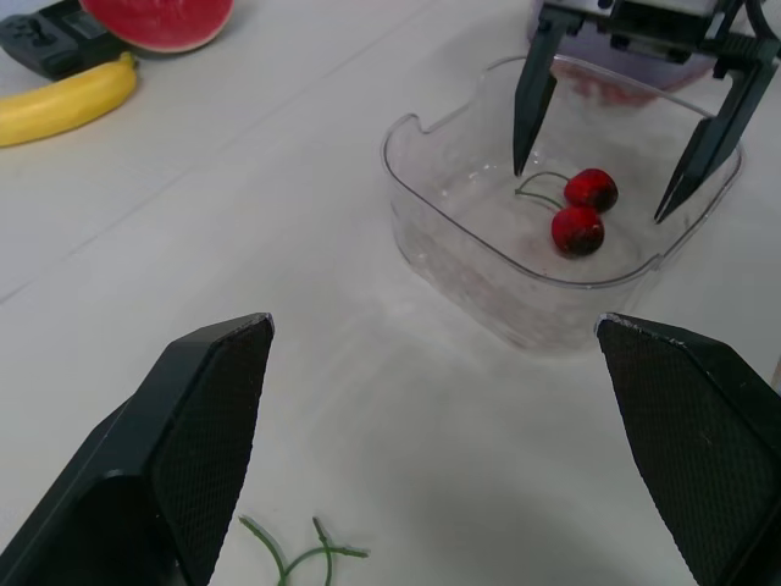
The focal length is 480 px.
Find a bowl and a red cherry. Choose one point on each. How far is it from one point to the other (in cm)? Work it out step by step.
Bowl: at (461, 165), depth ~ 33.3 cm
Red cherry: at (592, 188), depth ~ 29.5 cm
Gap across the image ~ 7.9 cm
Depth gap = 33.3 - 29.5 = 3.8 cm
Straight-line distance = sqrt(gap across the image**2 + depth gap**2) = sqrt(7.9**2 + 3.8**2) = 8.8 cm
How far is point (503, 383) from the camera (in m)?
0.25
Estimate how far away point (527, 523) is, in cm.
20.4
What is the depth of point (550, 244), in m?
0.29
